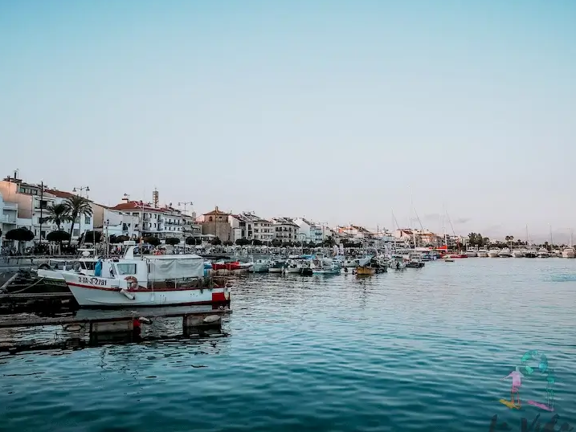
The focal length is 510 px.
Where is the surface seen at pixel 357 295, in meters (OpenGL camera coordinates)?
(7.51, -8.53, -54.66)

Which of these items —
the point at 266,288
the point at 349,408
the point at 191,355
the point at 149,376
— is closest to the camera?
the point at 349,408

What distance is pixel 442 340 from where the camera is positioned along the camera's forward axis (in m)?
27.8

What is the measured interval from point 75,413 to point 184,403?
3275mm

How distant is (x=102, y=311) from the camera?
3672 cm

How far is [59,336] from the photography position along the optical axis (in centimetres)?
2755

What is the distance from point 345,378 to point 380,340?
8275 millimetres

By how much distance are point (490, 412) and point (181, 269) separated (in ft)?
92.9

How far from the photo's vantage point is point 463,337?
28.6 metres

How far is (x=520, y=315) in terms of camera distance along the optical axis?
38817 millimetres

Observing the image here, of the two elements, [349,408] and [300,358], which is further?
[300,358]

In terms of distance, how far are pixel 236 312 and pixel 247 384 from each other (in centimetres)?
1970

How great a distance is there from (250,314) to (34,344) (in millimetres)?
15945

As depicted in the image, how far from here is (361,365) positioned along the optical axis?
71.8 ft

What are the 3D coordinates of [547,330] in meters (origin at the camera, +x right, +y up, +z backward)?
(16.07, -7.10, -31.53)

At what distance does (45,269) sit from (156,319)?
70.7ft

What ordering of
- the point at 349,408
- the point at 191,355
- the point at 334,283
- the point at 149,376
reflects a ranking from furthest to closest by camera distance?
the point at 334,283, the point at 191,355, the point at 149,376, the point at 349,408

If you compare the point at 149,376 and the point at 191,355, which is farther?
the point at 191,355

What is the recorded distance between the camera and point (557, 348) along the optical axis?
25867 millimetres

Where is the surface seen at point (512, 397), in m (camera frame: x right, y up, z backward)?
(7.73, -6.26, -17.59)

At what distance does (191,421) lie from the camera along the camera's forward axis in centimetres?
1500

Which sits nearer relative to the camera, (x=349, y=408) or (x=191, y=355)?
(x=349, y=408)

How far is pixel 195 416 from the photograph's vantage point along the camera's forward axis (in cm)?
1542
